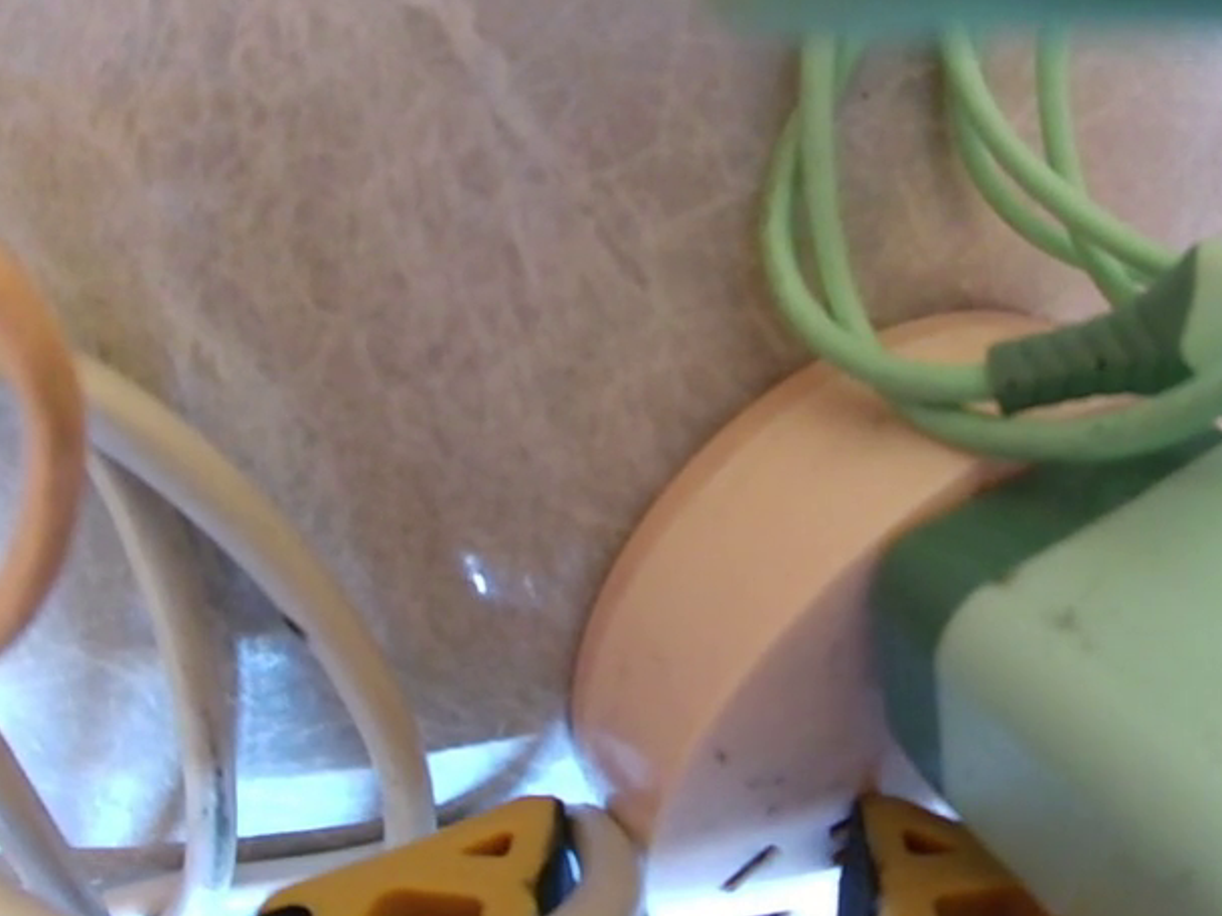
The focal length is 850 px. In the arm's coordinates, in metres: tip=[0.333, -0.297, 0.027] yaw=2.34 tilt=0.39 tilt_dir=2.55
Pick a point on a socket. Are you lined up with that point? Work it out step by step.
Socket: pixel (729, 600)
Spot straight below the gripper: (714, 814)
Error right in the picture ~ 0.002 m
Error up in the picture ~ 0.030 m
Picture right, in the arm's axes = (cos(yaw), sin(yaw)) = (cos(2.34), sin(2.34)) = (-0.696, 0.718)
Picture up, in the arm's axes = (-sin(yaw), cos(yaw)) = (-0.718, -0.696)
Move = error right * picture right + error up * picture up = 0.002 * (-0.696, 0.718) + 0.030 * (-0.718, -0.696) = (-0.023, -0.019) m
Goal = tip + move = (0.333, -0.297) + (-0.023, -0.019) = (0.310, -0.316) m
Length of the move = sqrt((-0.023)**2 + (-0.019)**2) = 0.030 m
Lined up (within 0.02 m)? 0.030 >= 0.02, so no
